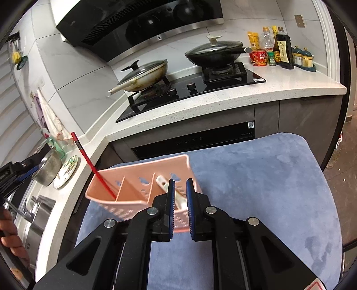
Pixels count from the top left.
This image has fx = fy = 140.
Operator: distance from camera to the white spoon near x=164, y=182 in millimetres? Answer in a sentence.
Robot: I'd say 210 millimeters.
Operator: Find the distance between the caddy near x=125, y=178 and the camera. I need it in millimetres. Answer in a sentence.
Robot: I'd estimate 229 millimeters.
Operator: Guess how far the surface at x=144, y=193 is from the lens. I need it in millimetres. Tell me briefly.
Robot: Looks like 255 millimeters.
